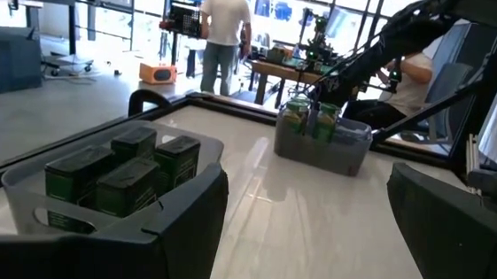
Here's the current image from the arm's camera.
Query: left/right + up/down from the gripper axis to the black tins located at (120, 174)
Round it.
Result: left: 16 cm, then down: 8 cm
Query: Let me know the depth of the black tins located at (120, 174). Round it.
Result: approximately 26 cm
